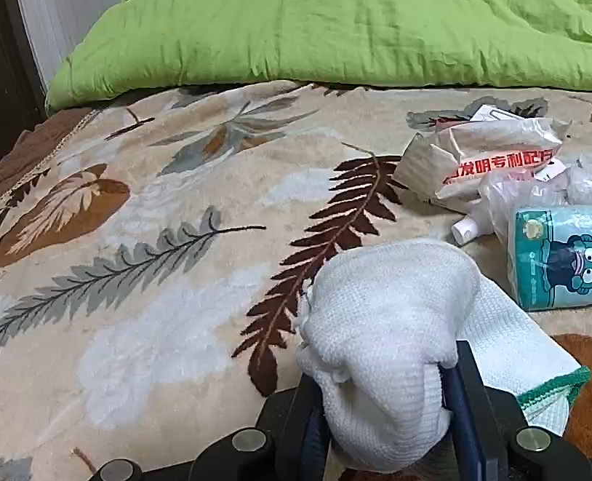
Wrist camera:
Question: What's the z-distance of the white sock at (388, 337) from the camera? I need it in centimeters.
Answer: 8.2 cm

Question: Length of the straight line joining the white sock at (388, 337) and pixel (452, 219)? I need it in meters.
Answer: 0.229 m

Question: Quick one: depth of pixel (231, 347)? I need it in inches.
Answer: 9.1 in

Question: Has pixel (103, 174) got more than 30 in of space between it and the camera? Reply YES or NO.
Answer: NO

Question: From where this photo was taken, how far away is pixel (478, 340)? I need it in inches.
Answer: 4.5 in

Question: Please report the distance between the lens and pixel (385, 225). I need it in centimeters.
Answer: 29.6 cm

